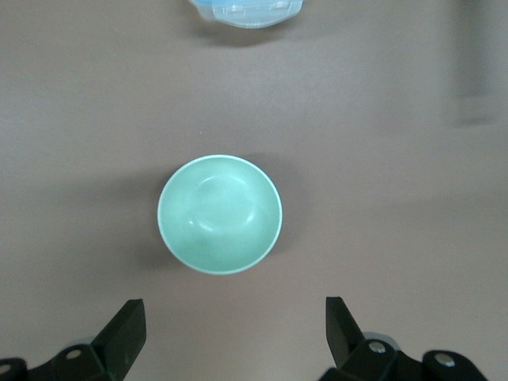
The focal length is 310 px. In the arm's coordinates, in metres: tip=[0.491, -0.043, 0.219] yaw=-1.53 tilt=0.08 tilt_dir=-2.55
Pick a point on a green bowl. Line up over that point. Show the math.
Green bowl: pixel (219, 212)
Spot straight below the gripper: (237, 210)
Gap right in the image ≈ -0.022 m
Gap up in the image ≈ -0.002 m
Image right, in the arm's axes = (cos(yaw), sin(yaw)) = (cos(-1.53), sin(-1.53)) = (0.041, -0.999)
Image up, in the arm's axes = (-sin(yaw), cos(yaw)) = (0.999, 0.041)
Move = gap right × image right + gap up × image up = -0.022 × (0.041, -0.999) + (-0.002) × (0.999, 0.041) = (-0.003, 0.022) m
Target = tip + move = (0.491, -0.043) + (-0.003, 0.022) = (0.488, -0.021) m
Distance to move = √((-0.003)² + 0.022²) = 0.022 m
Lined up to begin with (within 0.02 m)? 0.022 ≥ 0.02, so no
